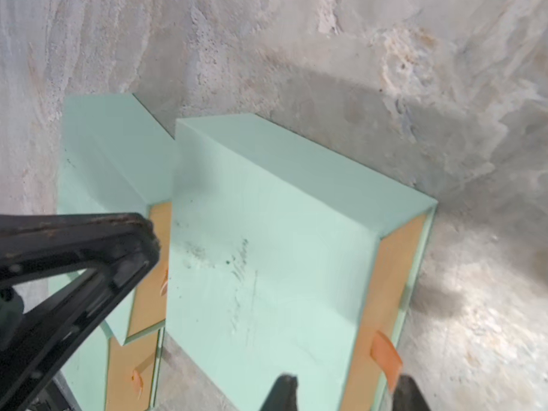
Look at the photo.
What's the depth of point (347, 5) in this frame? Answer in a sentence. I'd say 0.132 m.
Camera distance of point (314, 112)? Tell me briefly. About 0.154 m.
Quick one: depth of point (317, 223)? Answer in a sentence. The camera is 0.114 m from point (317, 223).
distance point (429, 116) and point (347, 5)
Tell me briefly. Roughly 0.047 m in a straight line.
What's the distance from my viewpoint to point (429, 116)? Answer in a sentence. The depth is 0.119 m.
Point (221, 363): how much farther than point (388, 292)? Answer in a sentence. That's about 0.046 m.
